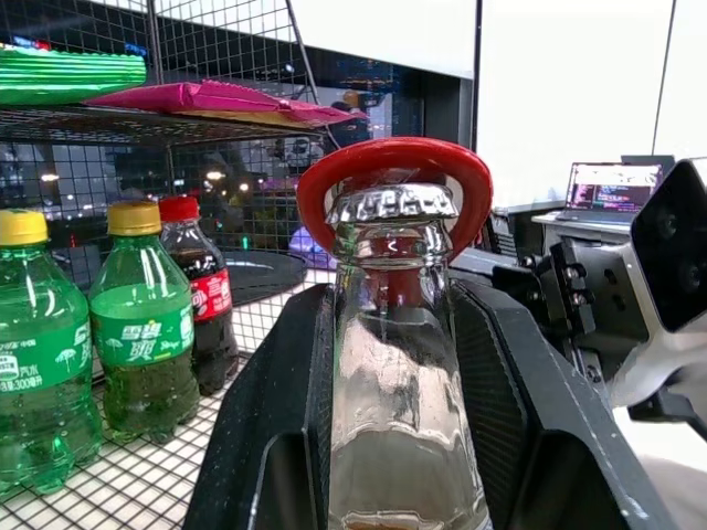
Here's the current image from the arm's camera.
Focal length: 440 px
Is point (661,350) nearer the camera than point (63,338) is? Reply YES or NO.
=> YES.
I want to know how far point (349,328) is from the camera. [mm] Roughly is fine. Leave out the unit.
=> 92
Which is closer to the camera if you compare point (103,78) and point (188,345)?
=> point (103,78)
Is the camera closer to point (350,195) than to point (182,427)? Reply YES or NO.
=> YES.
